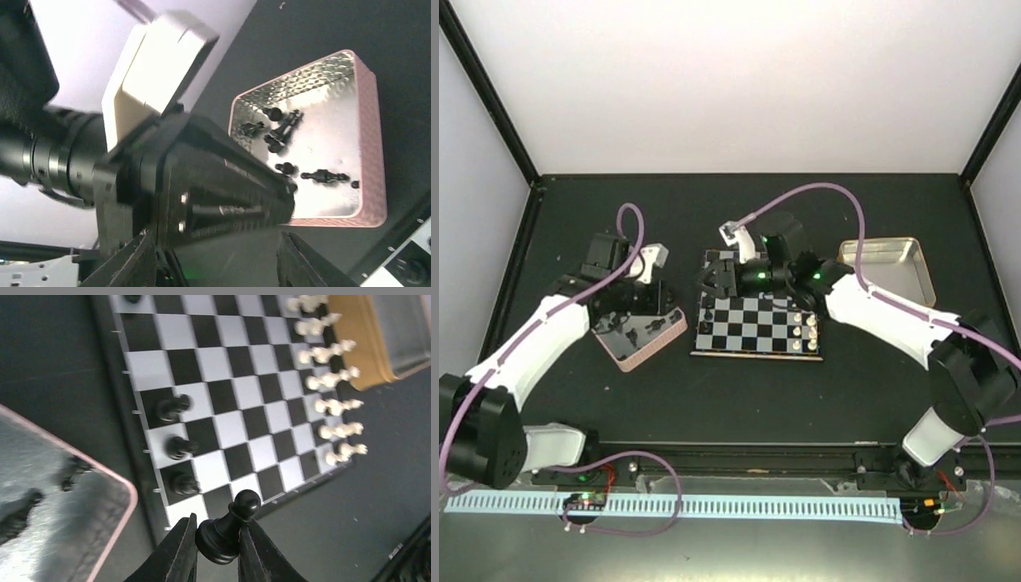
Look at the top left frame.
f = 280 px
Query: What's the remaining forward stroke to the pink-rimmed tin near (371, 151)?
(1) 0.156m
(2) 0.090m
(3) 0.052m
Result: (1) 0.156m
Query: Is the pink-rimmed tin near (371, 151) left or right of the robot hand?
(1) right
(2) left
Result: (1) right
